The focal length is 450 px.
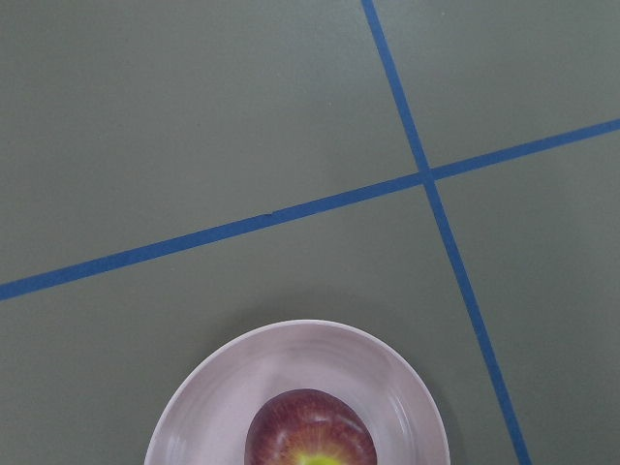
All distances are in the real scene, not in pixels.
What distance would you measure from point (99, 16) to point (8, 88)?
83 mm

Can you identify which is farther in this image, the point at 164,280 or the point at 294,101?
the point at 294,101

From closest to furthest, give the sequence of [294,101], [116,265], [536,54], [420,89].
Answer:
1. [116,265]
2. [294,101]
3. [420,89]
4. [536,54]

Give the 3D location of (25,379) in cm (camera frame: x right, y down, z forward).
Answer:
(-18.3, 9.3, 28.7)

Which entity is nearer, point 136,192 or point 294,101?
point 136,192

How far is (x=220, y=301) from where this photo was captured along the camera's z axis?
32.0cm

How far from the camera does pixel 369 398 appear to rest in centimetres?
32.2

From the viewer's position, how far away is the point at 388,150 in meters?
0.366

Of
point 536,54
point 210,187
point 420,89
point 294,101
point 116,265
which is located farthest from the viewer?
point 536,54

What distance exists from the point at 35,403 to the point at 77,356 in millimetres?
37

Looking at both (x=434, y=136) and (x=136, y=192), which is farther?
(x=434, y=136)

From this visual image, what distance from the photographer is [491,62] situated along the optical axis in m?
0.401

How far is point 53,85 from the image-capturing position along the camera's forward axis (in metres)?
0.319

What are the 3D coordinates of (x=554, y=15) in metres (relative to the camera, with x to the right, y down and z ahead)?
(0.232, -0.208, 0.425)

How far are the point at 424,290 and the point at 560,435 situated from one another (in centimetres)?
16.1

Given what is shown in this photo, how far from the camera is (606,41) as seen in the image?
17.09 inches

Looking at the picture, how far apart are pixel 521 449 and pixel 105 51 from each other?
17.22 inches

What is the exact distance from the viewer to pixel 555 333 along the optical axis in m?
0.371

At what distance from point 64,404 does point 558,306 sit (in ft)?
1.245

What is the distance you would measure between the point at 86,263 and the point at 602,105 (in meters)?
0.463

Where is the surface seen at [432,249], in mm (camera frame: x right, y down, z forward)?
(98, 12, 360)

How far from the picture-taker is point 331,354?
0.320 m

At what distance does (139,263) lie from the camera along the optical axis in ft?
1.025
